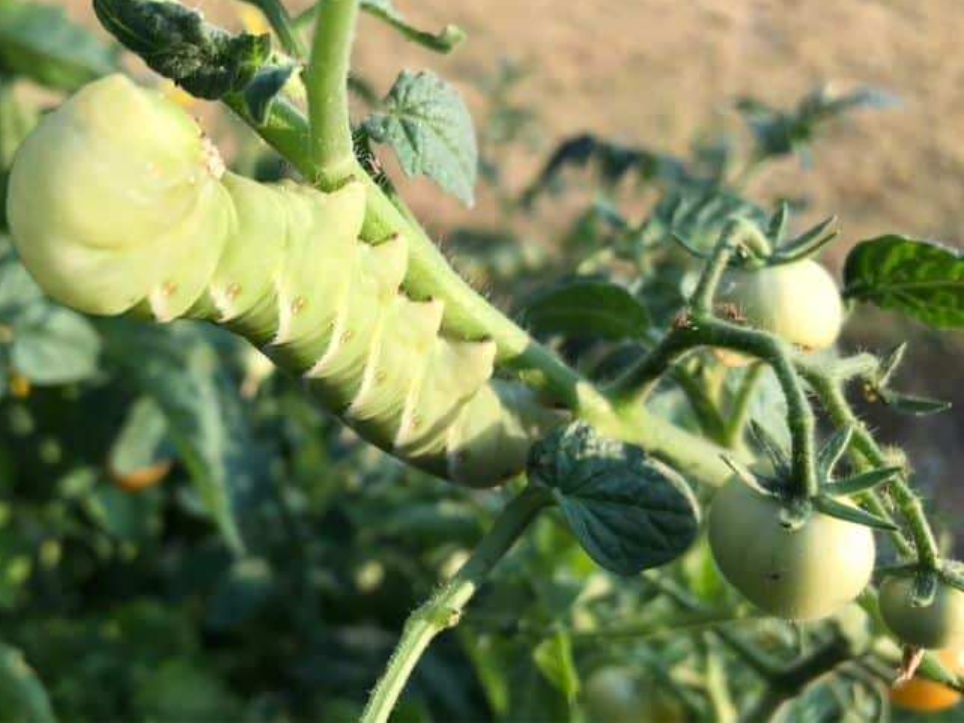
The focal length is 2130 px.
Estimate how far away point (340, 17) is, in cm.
22.0
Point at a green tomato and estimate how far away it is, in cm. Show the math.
Position in the image: (787, 555)
Opposite edges: (710, 522), (863, 586)
Span in the image = sqrt((863 - 710)**2 + (586 - 522)**2) = 166 px
Actual span ~ 1.9 cm
Distance from the camera = focal length * actual span / span in the image = 2130 * 1.9 / 166 = 24.4 cm
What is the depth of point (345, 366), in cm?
25.5
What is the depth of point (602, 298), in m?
0.302
